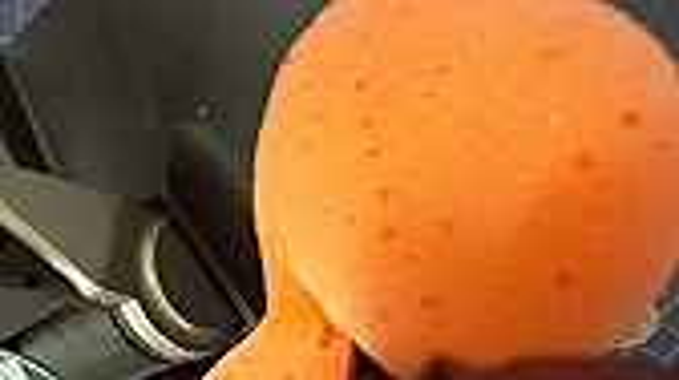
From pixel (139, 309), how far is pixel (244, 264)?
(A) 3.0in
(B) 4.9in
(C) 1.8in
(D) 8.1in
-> (A) 3.0in
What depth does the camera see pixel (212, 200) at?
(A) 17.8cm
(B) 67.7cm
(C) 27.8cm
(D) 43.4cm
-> (C) 27.8cm
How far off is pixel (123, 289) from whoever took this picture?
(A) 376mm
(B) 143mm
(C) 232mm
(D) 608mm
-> (C) 232mm
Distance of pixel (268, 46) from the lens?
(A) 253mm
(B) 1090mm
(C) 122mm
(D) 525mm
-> (A) 253mm
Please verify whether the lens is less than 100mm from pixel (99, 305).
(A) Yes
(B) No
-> (B) No
